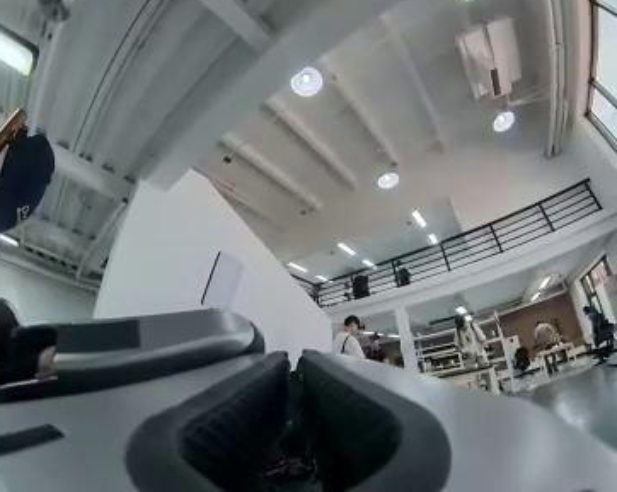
### i need the depth for pixel (94, 206)
2.39 metres.

### i need the depth for pixel (472, 102)
4.52 metres.

### i need the depth for pixel (125, 123)
1.60 metres.

### i need the depth for pixel (321, 213)
8.17 metres.

### i need the depth for pixel (273, 283)
3.83 metres.

